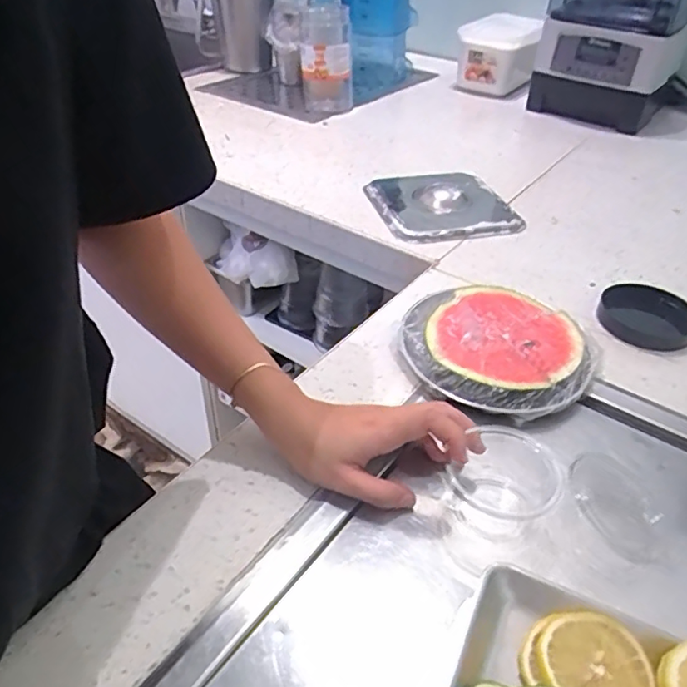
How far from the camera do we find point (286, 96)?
1.133 m

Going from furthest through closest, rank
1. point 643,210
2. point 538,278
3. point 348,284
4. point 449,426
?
point 348,284 → point 643,210 → point 538,278 → point 449,426

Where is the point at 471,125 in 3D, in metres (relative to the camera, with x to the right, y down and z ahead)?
(0.238, -0.406, 1.052)

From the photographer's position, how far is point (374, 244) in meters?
0.663

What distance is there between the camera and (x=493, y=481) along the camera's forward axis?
1.342 ft

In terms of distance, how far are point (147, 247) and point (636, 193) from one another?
2.213 ft

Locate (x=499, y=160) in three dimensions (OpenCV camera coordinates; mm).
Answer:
(252, -296, 914)

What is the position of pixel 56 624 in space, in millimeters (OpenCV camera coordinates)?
(-161, 158, 325)

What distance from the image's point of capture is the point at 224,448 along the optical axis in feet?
1.387

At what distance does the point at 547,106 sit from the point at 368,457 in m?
0.916

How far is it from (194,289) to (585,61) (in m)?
0.929

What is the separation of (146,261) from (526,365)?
0.308 metres

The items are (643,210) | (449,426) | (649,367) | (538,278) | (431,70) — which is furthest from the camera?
(431,70)

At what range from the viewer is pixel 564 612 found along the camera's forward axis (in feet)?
1.069

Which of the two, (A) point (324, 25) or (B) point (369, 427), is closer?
(B) point (369, 427)

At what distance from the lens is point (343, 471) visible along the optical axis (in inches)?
14.90

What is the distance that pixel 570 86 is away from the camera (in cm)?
98.4

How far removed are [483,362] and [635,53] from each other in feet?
2.310

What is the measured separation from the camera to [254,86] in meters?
1.143

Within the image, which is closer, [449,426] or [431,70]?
[449,426]

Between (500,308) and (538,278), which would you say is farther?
(538,278)

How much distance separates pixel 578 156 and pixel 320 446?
2.229ft

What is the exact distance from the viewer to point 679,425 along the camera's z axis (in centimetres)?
44.7
